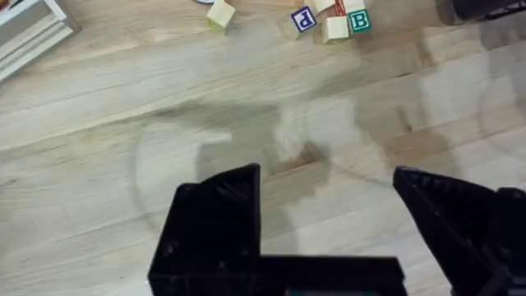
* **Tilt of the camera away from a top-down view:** 7 deg
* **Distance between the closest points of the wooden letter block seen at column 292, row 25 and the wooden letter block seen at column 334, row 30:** 0.6 in
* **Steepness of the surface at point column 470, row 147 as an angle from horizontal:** 0 deg
